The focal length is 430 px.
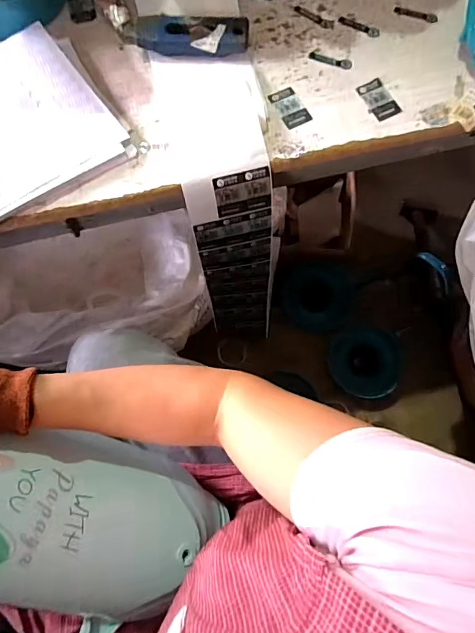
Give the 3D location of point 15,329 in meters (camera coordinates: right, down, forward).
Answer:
(-0.312, 0.019, 0.598)

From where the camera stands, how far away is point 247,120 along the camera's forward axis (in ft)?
1.583

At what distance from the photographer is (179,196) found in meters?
0.480

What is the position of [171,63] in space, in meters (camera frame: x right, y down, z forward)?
(-0.081, -0.310, 0.521)

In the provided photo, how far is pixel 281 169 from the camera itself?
0.482 m

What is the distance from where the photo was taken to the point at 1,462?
0.329m

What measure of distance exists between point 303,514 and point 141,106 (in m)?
0.473

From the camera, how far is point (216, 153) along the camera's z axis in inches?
18.85

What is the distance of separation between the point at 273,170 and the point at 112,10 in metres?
0.301

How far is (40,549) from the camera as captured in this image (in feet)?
1.068

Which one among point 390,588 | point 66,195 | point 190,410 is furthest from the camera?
point 66,195

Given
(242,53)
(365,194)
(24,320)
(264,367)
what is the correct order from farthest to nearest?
(365,194) > (264,367) > (24,320) > (242,53)

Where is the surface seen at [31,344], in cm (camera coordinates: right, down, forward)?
(-29.1, 3.9, 60.0)

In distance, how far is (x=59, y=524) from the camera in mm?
334

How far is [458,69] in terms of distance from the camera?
52.0 cm

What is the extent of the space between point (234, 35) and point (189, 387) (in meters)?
0.428

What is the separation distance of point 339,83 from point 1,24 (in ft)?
1.390

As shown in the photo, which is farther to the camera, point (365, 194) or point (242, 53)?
point (365, 194)

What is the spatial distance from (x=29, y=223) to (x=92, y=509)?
12.25 inches

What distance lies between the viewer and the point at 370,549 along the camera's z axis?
18.5cm

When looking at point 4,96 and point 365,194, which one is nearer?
point 4,96

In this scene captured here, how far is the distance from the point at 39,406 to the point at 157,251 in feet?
1.292

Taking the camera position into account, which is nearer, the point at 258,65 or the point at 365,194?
the point at 258,65
